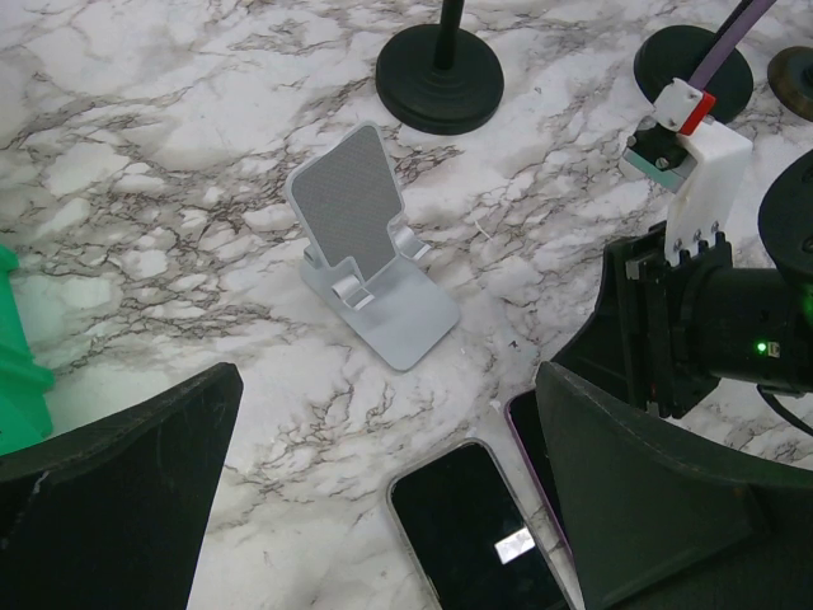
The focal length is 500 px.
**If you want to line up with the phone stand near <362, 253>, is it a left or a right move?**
left

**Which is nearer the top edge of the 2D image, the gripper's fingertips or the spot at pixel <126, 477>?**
the gripper's fingertips

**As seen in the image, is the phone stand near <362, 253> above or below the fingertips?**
above

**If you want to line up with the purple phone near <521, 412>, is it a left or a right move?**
right

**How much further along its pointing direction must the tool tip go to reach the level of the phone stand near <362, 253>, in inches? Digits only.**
5.6

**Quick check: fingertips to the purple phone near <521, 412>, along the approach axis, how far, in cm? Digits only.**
8.4

